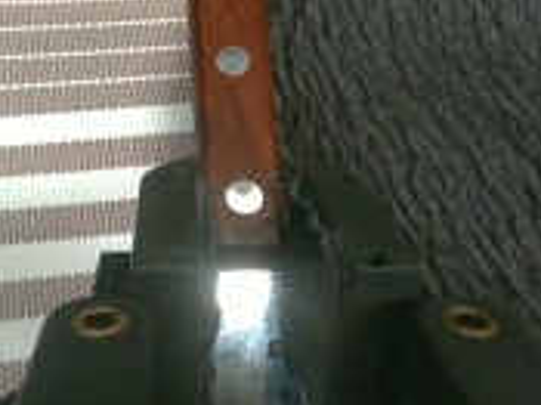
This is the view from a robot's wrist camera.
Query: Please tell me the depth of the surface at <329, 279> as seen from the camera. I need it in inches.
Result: 3.1 in
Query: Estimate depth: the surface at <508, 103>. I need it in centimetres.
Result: 23.8 cm
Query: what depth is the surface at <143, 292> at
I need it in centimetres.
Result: 7.6 cm
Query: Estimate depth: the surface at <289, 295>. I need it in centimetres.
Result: 8.8 cm
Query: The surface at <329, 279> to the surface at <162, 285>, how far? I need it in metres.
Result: 0.019 m
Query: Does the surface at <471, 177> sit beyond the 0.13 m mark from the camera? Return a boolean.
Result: True
